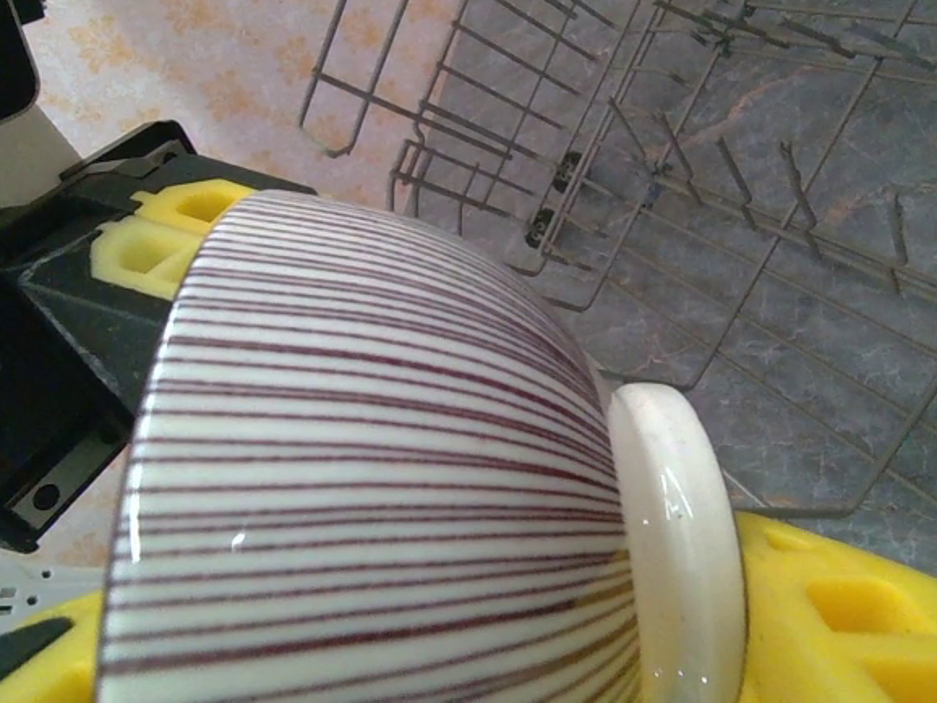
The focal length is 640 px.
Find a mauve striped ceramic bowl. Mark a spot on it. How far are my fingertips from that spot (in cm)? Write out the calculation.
Where the fingertips would meet: at (519, 547), depth ≈ 9.3 cm
Mauve striped ceramic bowl: at (372, 512), depth ≈ 5.0 cm
Ahead = object depth - fingertip depth = 5.0 - 9.3 = -4.3 cm
Right of the fingertips ≈ -1.2 cm
Down from the fingertips ≈ -1.9 cm
Total distance = √(ahead² + right² + down²) = √((-4.3)² + (-1.2)² + (-1.9)²) = 4.9 cm
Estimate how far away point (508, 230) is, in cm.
60.9
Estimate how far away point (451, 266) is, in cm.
7.7
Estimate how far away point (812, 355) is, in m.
0.350
